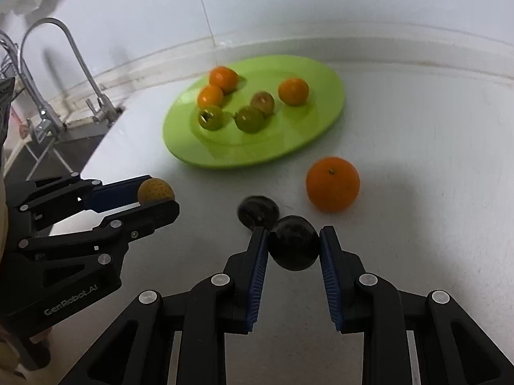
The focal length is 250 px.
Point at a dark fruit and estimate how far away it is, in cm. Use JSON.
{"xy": [293, 239], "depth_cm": 10.8}
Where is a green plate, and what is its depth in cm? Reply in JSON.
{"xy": [229, 148], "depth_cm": 23.4}
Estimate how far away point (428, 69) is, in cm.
31.6
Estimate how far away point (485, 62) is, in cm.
29.1
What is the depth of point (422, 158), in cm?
20.8
